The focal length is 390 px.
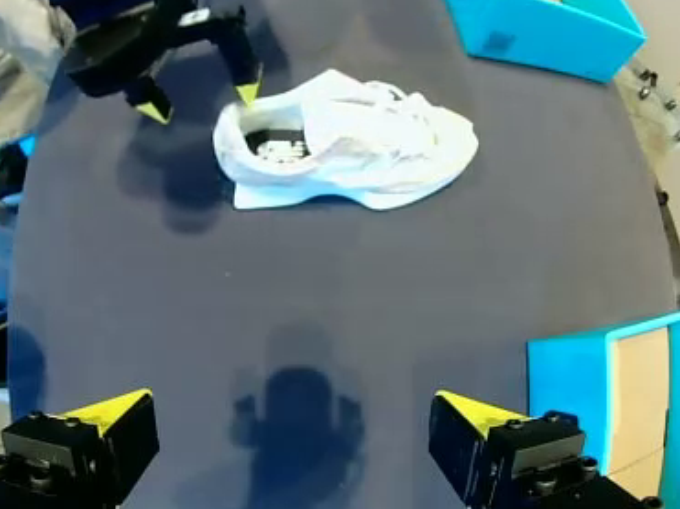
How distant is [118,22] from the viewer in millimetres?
178

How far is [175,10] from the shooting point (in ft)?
0.652

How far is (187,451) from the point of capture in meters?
0.350

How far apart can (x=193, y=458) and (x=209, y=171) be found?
1.070 feet

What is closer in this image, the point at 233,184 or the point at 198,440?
the point at 198,440

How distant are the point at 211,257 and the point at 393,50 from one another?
0.375m

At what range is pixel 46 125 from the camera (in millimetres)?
418

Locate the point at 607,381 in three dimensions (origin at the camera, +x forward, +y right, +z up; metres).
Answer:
(0.268, 0.241, -0.109)

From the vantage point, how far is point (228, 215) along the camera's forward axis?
0.413m

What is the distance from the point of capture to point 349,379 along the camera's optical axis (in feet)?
1.266

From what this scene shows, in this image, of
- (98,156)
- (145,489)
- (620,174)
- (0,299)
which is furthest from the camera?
(0,299)

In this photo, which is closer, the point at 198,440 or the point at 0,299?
the point at 198,440

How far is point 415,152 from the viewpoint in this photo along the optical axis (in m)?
0.380

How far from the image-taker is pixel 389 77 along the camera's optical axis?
0.477 meters

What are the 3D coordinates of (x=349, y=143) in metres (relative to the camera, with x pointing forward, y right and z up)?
(0.340, 0.010, 0.100)

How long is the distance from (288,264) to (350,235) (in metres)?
0.075

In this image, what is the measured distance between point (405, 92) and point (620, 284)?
40.4 cm
